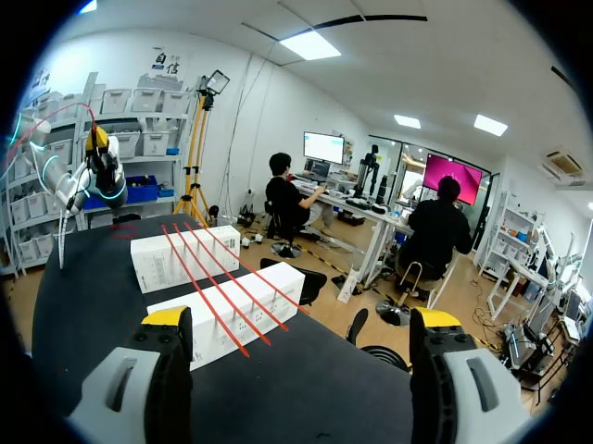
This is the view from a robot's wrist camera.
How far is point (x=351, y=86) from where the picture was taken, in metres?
2.801
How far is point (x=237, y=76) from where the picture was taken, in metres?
2.033
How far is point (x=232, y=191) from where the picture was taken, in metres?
2.804
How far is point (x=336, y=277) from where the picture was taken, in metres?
1.937
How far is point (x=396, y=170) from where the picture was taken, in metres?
5.196
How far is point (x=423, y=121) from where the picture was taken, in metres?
3.193
